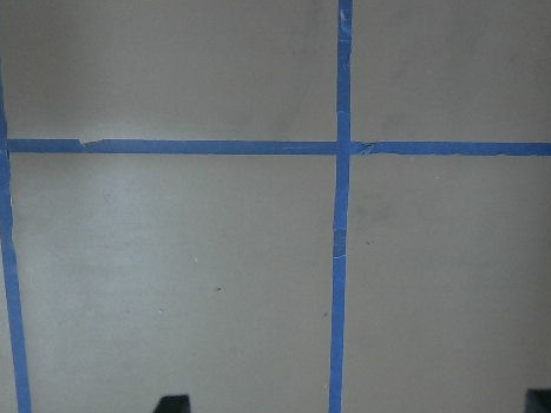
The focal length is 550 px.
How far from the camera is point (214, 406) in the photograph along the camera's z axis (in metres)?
0.451

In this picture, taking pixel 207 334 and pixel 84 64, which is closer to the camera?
pixel 84 64

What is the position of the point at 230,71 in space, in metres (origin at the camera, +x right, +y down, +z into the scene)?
(-0.032, -0.097, 0.395)

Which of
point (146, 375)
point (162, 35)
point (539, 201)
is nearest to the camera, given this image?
point (162, 35)

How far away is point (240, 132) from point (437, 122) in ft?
0.482

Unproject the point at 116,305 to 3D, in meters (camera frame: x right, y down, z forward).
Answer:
(-0.122, 0.076, 0.432)

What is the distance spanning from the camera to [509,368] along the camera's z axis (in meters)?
0.447

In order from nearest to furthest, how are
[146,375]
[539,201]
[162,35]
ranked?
[162,35] → [539,201] → [146,375]

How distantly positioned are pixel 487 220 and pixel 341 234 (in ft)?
0.379

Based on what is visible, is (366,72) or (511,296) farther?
(511,296)

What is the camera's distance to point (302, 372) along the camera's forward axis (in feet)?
1.461

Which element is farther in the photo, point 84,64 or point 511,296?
point 511,296

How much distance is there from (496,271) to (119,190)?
298 millimetres

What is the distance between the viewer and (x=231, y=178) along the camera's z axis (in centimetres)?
41.2

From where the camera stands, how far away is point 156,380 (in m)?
0.445

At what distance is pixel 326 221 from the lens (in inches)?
16.50

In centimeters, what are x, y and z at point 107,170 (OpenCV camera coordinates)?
(-12.2, -2.6, 40.9)

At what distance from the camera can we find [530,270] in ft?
1.406

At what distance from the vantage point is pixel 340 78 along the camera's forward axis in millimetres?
397

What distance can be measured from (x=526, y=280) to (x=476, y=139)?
124 millimetres

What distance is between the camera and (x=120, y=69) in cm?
39.4

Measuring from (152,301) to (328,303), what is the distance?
0.136m

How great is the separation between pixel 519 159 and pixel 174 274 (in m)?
0.279
